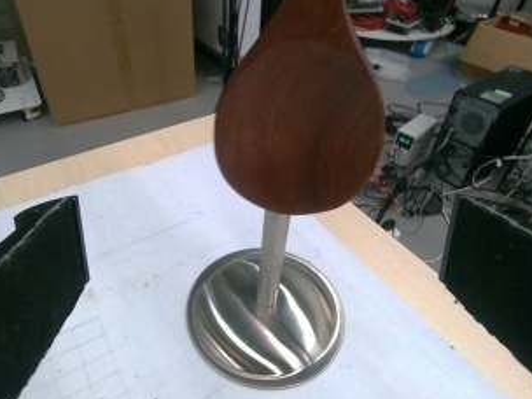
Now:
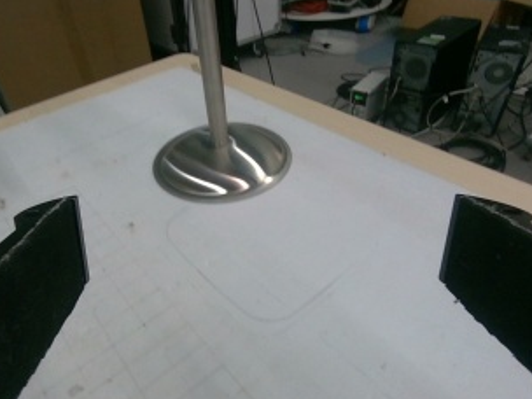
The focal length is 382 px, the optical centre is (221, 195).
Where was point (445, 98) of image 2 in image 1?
[498, 162]
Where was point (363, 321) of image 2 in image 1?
out of view
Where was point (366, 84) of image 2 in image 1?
[414, 127]
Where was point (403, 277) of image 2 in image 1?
out of view
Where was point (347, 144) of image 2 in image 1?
[409, 319]
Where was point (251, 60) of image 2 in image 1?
hidden
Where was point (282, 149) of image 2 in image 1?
[334, 310]
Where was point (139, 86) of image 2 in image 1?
[181, 161]
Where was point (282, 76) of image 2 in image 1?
hidden
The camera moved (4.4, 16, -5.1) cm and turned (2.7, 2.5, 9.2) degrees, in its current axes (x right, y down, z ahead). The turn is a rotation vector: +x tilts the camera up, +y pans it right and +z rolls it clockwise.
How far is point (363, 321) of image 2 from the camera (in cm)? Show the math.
Match in image 1: out of view, so can't triangulate
Estimated depth ≈ 24.7 cm
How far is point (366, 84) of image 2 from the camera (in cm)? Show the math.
Match in image 1: (414, 127)
Lens distortion: small
Without the rotation = (414, 127) rotated by (-2.7, -2.5, -9.2) degrees = (381, 119)
Disparity in y = 119 - 84 = 35 px
Pixels from centre = 119 - 195 = -76 px
Depth = (focal length · move down - pixels from centre · move ahead) / disparity = (382 · 16 - (-76) · (-5.1)) / 35 = (6112 - 387.6) / 35 = 5724.4 / 35 = 163.6 cm
